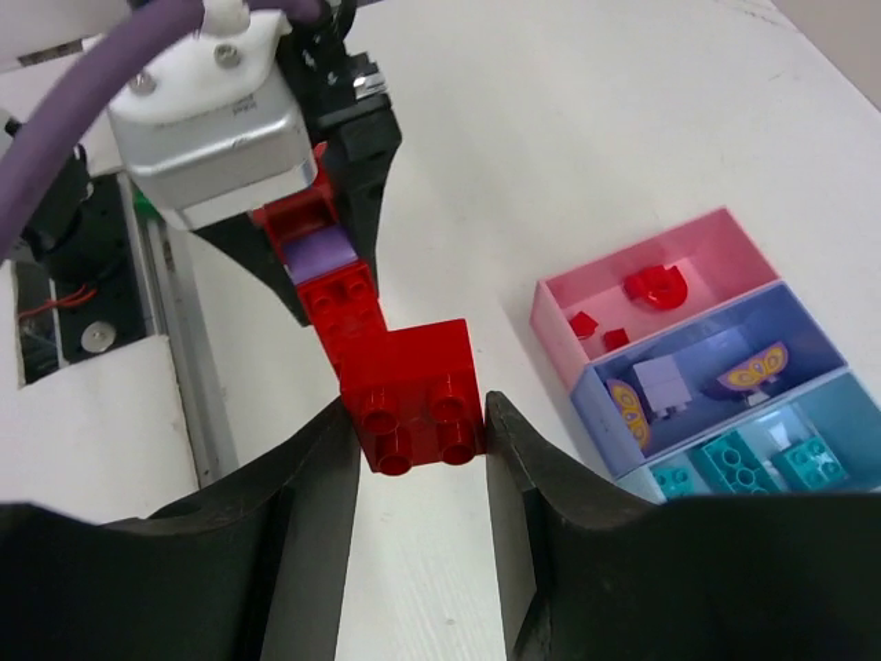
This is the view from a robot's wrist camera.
Q: Turn the image a quarter turn anticlockwise: which of the purple lego @ <322, 251> or the red studded lego @ <408, 382> is then nearer the left-hand edge?
A: The purple lego
Q: Which would a tape measure from the camera show a smaller reading for, the red studded lego @ <408, 382> or the purple lego @ <322, 251>?
A: The red studded lego
